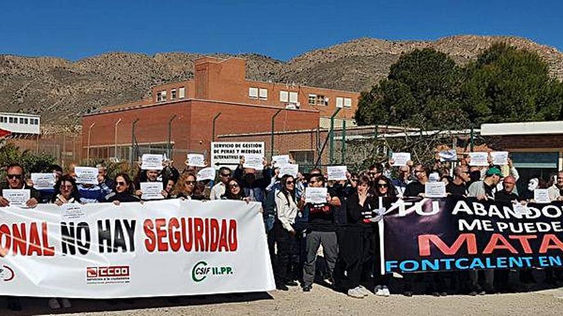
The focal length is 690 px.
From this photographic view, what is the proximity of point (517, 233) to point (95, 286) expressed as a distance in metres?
5.91

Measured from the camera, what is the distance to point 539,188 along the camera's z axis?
11117mm

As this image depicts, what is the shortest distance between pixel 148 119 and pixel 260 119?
8.33 meters

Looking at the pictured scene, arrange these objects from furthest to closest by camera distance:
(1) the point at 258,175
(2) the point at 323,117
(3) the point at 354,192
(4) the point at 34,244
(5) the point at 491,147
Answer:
1. (2) the point at 323,117
2. (5) the point at 491,147
3. (1) the point at 258,175
4. (3) the point at 354,192
5. (4) the point at 34,244

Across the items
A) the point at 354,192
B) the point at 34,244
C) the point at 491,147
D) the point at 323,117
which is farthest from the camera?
the point at 323,117

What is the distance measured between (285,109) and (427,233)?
36008 millimetres

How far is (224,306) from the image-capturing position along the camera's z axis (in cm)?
877

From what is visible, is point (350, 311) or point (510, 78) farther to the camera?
point (510, 78)

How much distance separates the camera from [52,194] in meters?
8.89

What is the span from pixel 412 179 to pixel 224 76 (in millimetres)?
54469

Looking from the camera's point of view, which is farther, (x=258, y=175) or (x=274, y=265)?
(x=258, y=175)

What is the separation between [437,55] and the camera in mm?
51125

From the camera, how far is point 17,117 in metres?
71.3

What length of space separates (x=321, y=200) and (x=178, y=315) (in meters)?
2.56

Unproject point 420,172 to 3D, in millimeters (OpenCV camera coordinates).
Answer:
(2147, 218, 10703)

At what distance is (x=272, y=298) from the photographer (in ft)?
30.7

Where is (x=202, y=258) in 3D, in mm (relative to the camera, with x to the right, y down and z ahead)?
(-994, 1272, 8688)

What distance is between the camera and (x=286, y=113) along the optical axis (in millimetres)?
51406

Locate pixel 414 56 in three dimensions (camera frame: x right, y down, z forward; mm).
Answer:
(9919, -7601, 51594)

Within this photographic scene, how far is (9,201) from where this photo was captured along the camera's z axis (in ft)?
26.4

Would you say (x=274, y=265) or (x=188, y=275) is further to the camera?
(x=274, y=265)

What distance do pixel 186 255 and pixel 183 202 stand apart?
0.68m

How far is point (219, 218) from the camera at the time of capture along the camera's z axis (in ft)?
29.3
